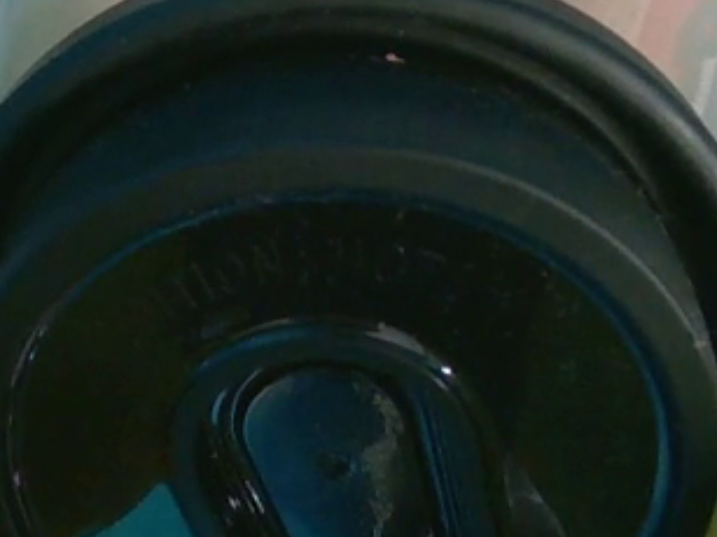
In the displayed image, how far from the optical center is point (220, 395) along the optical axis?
8.3 cm

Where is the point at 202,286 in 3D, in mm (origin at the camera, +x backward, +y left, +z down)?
(-78, 13, 1)

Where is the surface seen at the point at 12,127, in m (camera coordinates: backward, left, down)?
(-0.083, 0.032, -0.013)

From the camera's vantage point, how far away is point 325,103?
0.075 m

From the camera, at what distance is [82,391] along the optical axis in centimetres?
8.3

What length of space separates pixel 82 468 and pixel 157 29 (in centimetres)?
4.1

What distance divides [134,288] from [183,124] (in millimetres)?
15

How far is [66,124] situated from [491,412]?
4.7 cm

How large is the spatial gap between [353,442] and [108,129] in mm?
37

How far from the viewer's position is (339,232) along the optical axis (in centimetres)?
7.5

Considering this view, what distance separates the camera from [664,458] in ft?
0.279

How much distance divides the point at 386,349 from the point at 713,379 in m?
0.028

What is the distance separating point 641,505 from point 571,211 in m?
0.032

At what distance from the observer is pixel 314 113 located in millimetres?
73

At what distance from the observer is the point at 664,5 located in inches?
7.41

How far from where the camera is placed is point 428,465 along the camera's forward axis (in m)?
0.088

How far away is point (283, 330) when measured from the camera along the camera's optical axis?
0.259 feet

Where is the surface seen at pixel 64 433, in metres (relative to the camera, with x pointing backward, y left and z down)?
(-0.085, 0.027, 0.015)
